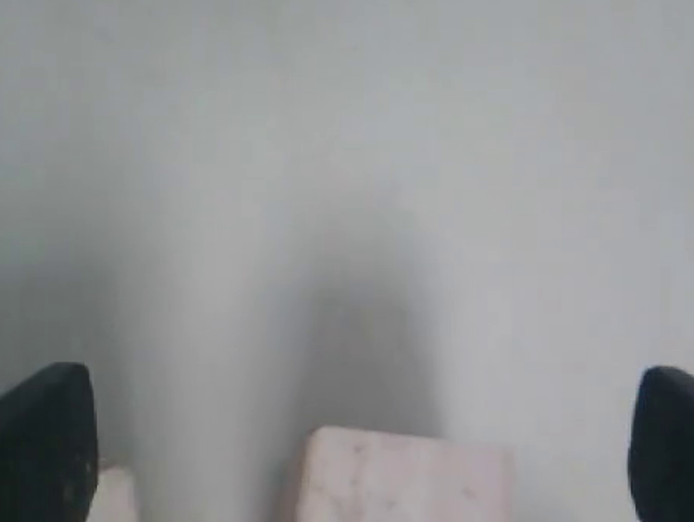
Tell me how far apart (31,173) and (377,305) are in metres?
0.144

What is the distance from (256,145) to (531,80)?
13.2 centimetres

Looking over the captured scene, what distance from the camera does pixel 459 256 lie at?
12.19 inches

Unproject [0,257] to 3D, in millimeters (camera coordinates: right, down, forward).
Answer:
(-127, -1, 284)

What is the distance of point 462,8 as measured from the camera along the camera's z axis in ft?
1.168

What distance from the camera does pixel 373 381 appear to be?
0.287 m

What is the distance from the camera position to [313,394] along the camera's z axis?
281 millimetres

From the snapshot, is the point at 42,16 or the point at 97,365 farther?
the point at 42,16

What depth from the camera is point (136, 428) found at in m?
0.269

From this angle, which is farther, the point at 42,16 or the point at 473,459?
the point at 42,16

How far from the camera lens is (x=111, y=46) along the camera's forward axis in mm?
323

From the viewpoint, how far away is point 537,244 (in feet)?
1.039

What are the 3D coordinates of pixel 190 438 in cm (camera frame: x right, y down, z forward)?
(-5.4, 6.1, 27.0)

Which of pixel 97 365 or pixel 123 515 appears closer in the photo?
pixel 123 515

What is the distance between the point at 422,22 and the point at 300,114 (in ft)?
0.258

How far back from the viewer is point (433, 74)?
340 millimetres

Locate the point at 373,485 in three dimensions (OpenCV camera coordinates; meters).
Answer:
(0.007, 0.061, 0.210)

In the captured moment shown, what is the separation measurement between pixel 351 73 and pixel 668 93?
0.152m

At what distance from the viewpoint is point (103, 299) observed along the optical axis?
284 millimetres

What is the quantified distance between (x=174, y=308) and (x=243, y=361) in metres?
0.033

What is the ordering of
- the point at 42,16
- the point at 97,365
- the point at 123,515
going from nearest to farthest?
the point at 123,515 < the point at 97,365 < the point at 42,16

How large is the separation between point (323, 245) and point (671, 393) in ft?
0.671

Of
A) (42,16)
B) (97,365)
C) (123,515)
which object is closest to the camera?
(123,515)
